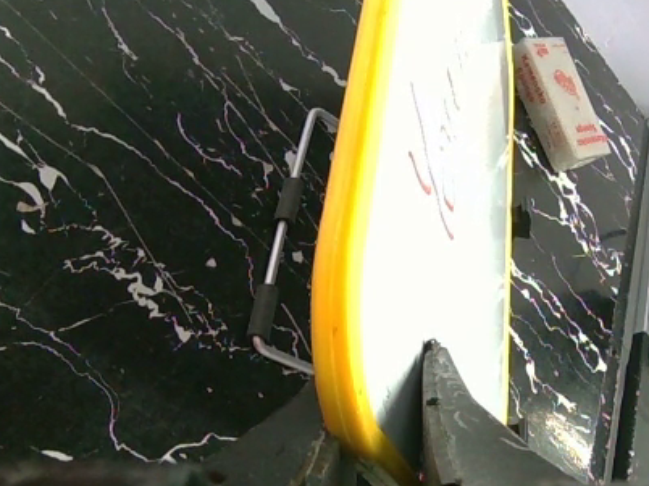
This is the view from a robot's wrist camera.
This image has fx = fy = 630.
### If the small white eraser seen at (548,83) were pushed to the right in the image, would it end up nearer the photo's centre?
No

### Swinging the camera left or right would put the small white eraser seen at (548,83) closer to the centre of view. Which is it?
Right

